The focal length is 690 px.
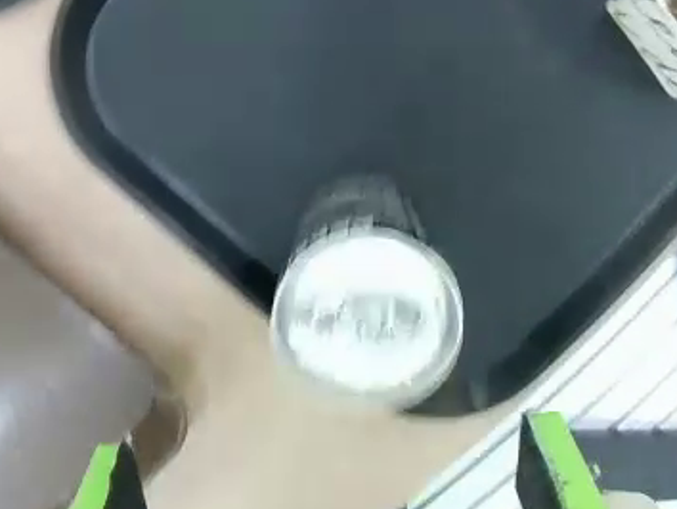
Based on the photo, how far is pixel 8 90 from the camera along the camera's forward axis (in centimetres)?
28.4

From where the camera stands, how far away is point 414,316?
0.610ft

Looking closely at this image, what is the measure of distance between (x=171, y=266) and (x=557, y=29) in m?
0.200

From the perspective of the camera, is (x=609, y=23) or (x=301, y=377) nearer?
(x=301, y=377)

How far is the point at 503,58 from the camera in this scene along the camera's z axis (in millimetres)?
279

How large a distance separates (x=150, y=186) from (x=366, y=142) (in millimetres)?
95

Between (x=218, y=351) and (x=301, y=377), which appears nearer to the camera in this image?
(x=301, y=377)

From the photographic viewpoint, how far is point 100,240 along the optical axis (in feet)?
0.992

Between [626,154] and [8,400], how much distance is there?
0.325m

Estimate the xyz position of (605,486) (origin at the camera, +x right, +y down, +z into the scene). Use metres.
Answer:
(0.211, 0.180, 0.494)

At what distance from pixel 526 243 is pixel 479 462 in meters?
0.256

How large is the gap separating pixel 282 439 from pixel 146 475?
69 millimetres

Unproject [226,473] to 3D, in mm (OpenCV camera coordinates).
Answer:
(-56, 112, 336)

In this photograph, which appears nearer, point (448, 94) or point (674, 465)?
point (448, 94)

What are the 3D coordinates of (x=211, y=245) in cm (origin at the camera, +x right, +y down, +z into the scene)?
(-5.5, -0.4, 29.7)

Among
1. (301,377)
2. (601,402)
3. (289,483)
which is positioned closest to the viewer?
(301,377)

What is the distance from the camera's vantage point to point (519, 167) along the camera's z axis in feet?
0.959

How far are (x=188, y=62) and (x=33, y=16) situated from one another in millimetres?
77

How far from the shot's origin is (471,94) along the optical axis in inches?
11.17

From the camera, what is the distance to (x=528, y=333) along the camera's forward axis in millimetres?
314

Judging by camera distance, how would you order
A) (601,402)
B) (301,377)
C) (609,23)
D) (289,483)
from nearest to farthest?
(301,377) → (609,23) → (289,483) → (601,402)

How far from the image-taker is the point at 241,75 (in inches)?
11.09

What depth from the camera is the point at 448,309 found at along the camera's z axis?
7.30 inches
